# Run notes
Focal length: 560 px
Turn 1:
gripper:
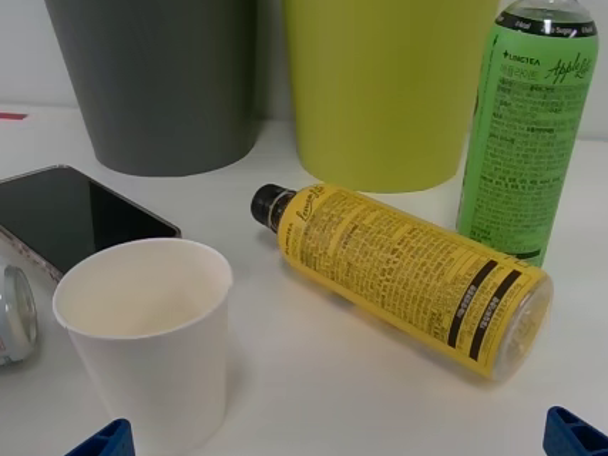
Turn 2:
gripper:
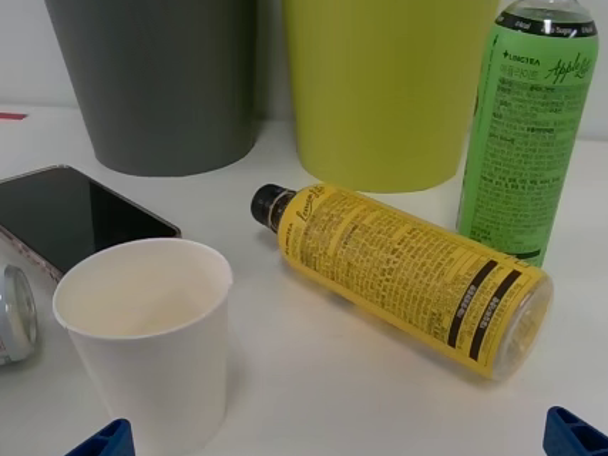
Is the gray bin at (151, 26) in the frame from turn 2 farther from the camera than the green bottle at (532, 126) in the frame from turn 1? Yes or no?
yes
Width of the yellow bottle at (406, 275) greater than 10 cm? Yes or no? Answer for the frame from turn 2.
no
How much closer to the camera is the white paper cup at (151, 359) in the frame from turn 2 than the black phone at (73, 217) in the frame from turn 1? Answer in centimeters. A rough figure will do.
16
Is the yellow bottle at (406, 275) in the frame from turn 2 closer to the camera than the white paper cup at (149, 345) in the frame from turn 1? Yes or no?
no
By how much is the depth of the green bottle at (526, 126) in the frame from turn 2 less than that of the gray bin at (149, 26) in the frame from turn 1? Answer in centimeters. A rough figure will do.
11
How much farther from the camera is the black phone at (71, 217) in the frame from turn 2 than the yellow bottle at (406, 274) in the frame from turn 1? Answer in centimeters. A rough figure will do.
8
